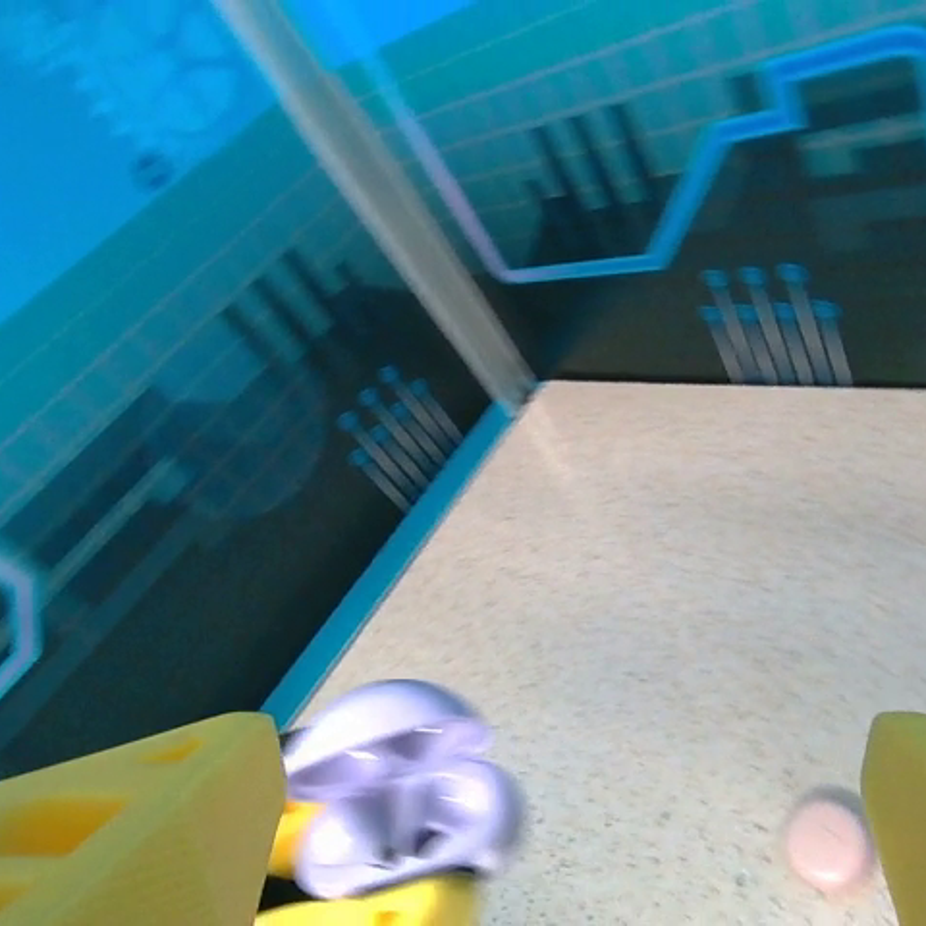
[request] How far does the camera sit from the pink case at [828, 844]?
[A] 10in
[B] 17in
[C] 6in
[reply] B
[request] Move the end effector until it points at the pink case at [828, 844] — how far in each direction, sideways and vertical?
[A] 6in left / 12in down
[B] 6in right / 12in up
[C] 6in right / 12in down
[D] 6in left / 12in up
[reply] C
